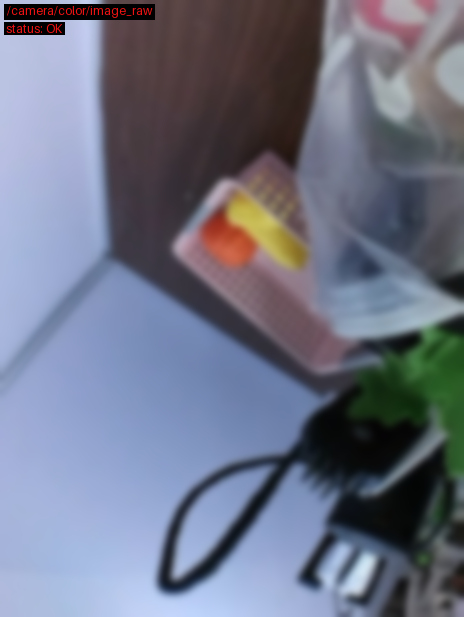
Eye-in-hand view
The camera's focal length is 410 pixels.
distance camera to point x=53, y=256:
743 mm
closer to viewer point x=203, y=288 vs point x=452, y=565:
Point x=203, y=288
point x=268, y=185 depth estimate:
420 mm
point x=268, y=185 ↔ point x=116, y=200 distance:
398 mm
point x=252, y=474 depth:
841 mm
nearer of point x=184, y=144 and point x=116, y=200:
Point x=184, y=144
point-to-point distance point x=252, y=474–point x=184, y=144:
681 mm
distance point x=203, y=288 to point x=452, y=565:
1455 mm
